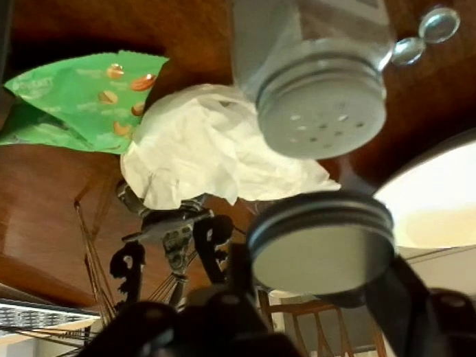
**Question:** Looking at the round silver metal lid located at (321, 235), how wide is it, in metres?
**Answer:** 0.039m.

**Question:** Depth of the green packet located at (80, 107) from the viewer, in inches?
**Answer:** 10.8in.

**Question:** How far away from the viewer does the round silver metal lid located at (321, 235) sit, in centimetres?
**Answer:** 13.7cm.

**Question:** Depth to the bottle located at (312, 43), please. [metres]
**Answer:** 0.143m.

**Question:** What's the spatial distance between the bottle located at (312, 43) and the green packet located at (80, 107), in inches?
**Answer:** 6.5in.

